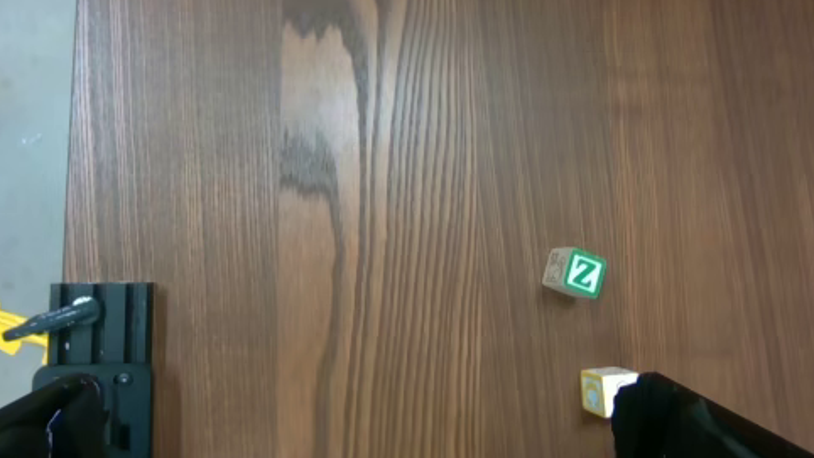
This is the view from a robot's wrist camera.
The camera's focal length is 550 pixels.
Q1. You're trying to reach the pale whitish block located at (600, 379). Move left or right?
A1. In the photo, the pale whitish block located at (600, 379) is found to the right of the gripper.

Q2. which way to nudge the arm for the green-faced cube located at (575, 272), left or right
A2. To reach the green-faced cube located at (575, 272), the hand has to go right.

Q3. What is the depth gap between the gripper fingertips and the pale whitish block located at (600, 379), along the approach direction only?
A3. The fingertips would come level with the pale whitish block located at (600, 379) after a forward move of 23.5 centimeters.

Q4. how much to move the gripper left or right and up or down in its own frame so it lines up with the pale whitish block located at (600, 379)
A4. The sideways and vertical offset from the gripper's axis to the pale whitish block located at (600, 379) is 17.1 centimeters to the right and 21.7 centimeters down.

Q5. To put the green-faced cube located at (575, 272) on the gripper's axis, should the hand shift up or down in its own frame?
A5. In the gripper's own frame, the vertical direction toward the green-faced cube located at (575, 272) is down.

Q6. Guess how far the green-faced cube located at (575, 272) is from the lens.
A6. The green-faced cube located at (575, 272) lies at roughly 39.8 centimeters from the camera.

